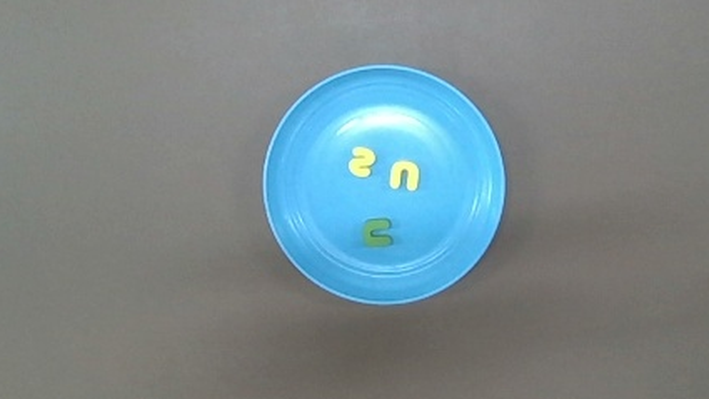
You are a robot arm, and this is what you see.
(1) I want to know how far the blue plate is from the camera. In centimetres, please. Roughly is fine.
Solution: 54 cm
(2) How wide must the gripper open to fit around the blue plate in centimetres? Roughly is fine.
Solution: 20 cm
